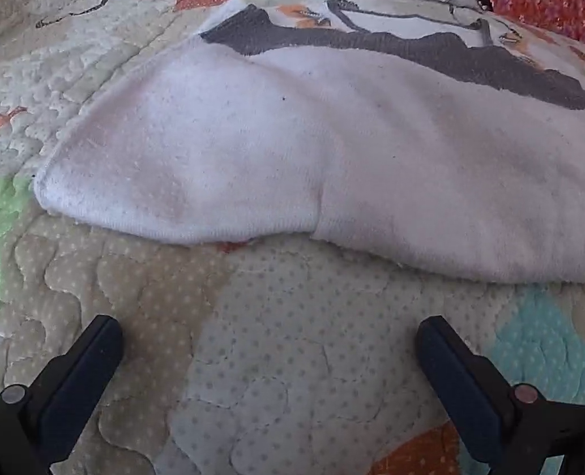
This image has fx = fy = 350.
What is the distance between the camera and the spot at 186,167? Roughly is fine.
Depth: 14 cm.
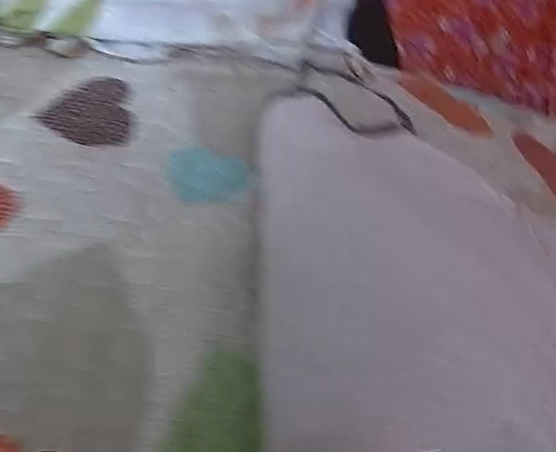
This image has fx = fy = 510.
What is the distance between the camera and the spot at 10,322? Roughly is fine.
Depth: 21 cm.
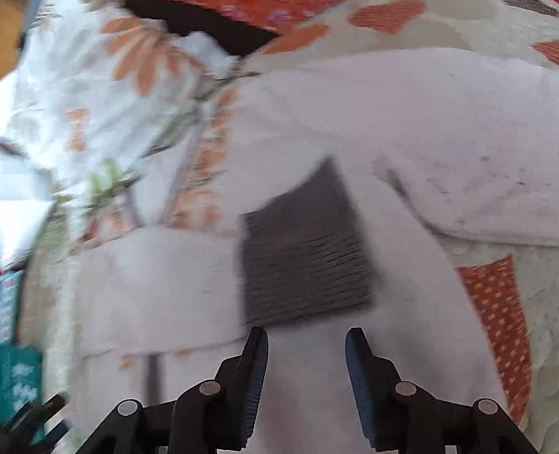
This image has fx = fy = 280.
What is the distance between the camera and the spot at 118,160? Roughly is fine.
Depth: 37 cm.
